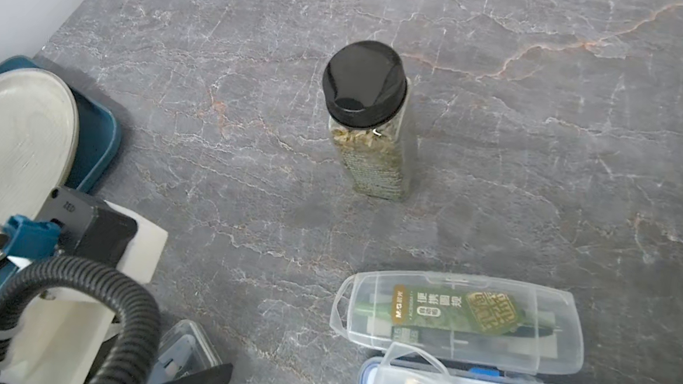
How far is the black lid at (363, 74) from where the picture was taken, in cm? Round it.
19 cm or so.
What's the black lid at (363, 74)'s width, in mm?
Approximately 40 mm.
